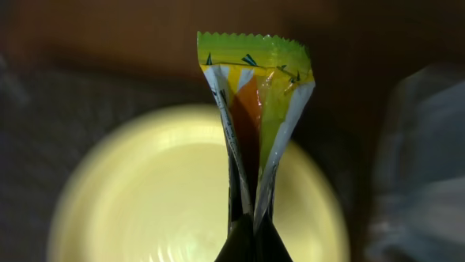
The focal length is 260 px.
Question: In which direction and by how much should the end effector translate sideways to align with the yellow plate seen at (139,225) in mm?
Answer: 83 left

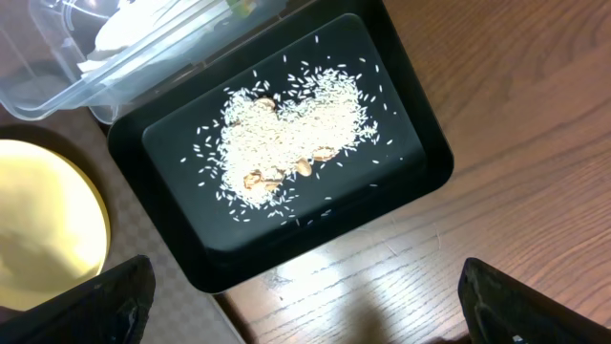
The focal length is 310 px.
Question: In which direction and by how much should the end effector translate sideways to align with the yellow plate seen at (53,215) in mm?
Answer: 271 left

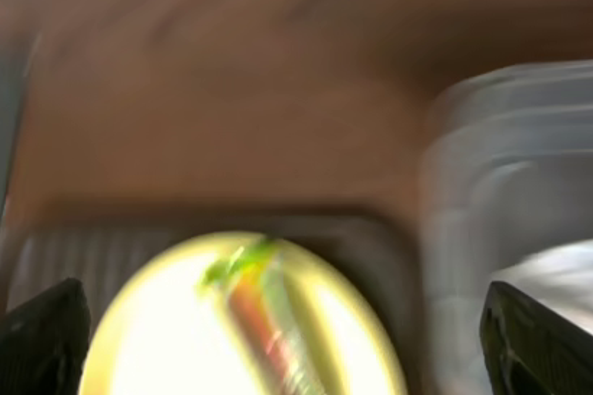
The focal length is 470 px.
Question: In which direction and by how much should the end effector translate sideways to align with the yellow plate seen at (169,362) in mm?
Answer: 65 left

